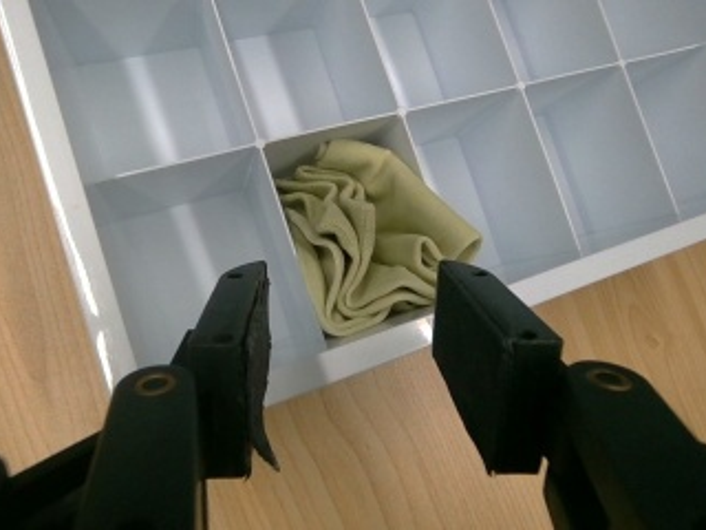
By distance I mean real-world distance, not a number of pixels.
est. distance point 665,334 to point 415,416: 16.1 cm.
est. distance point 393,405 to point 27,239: 18.0 cm.
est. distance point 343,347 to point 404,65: 17.6 cm.
